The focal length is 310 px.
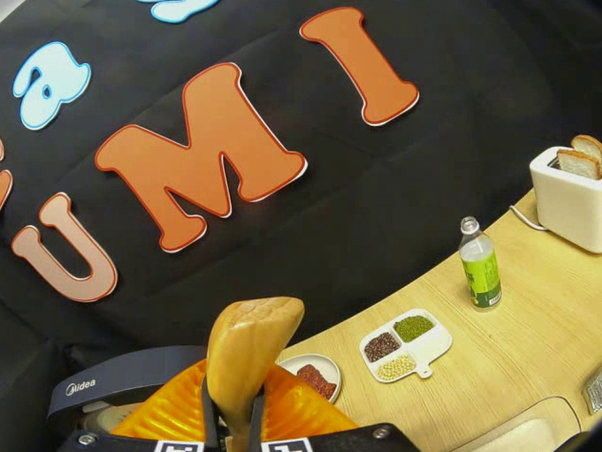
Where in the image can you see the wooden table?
[531,328]

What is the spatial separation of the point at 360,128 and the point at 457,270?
16.74 inches

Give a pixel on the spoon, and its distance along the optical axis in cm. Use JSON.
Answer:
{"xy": [245, 343], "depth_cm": 9.7}

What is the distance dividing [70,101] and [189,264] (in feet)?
1.802

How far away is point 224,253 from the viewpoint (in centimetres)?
67.0

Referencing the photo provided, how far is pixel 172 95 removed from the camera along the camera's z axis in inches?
22.04

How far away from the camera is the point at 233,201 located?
63.1 centimetres

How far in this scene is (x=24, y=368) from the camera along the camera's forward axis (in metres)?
0.533

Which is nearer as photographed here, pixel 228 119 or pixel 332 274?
pixel 228 119

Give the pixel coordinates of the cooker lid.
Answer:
(120,387)

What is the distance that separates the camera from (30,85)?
465 millimetres

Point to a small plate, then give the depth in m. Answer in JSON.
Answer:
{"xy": [315, 376], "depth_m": 0.565}

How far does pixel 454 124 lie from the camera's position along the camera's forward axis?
0.641 metres

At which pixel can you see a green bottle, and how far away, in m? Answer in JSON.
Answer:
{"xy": [481, 263], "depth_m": 0.441}

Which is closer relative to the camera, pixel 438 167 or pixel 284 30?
pixel 284 30

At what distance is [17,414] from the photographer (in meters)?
0.394

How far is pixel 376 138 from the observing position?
0.631 metres

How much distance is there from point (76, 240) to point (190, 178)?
0.366 meters

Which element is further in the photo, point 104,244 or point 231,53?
point 104,244

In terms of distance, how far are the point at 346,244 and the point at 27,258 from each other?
2.890 feet

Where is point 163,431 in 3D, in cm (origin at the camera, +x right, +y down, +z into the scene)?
(-3.8, 7.4, 6.8)

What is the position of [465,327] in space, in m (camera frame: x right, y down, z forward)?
(0.323, 0.210, 0.488)
